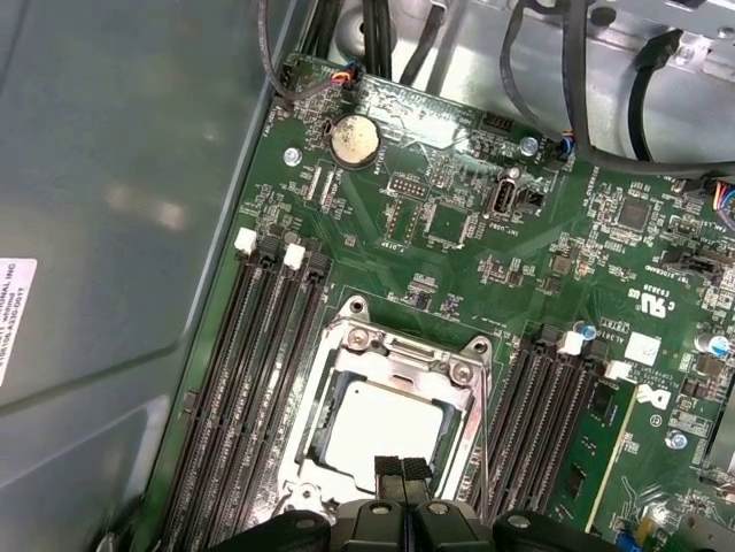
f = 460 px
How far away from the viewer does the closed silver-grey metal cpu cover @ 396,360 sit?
~0.190m
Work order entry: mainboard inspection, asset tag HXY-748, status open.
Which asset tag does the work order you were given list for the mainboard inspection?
The work order lists asset tag HXY-748.
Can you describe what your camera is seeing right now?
I'm looking down into an open metal computer case with a green circuit board inside. A square processor sits in a silver metal frame, with long dark memory slots on both sides and a round coin-cell battery near the top. Black cables run along the upper edge, and my dark gripper reaches in from the bottom.
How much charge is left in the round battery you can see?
I can't tell that from the photo.
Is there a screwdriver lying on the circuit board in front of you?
No, I don't see one.
